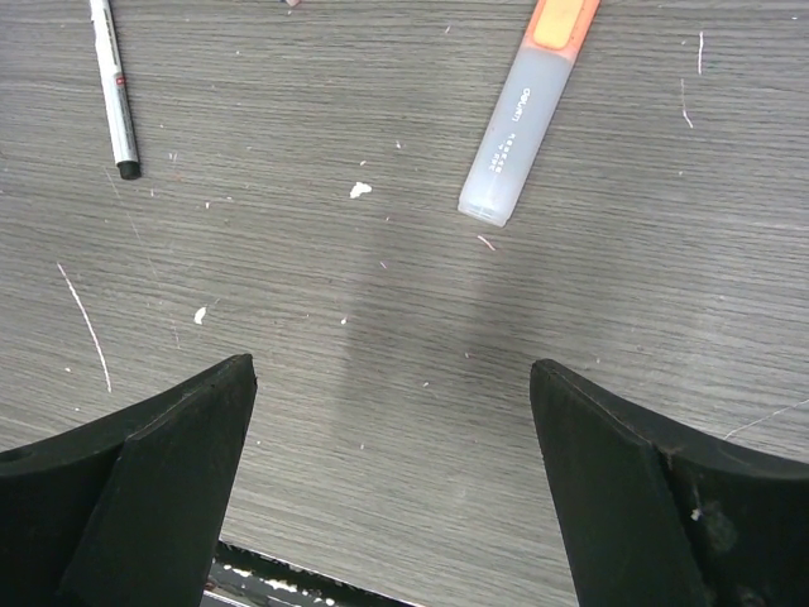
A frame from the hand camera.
Operator: To narrow the gap between the orange-ended pen near x=560, y=22 and the white pen near x=114, y=81 by nudging only the white pen near x=114, y=81, which side of the white pen near x=114, y=81 do you touch, right or left, in the camera's view?
[a] right [b] left
Robot: [b]
Operator: Sliding the orange-ended pen near x=560, y=22 toward the white pen near x=114, y=81? Push it left or right, as the camera sees it?
[a] left [b] right
Robot: [a]
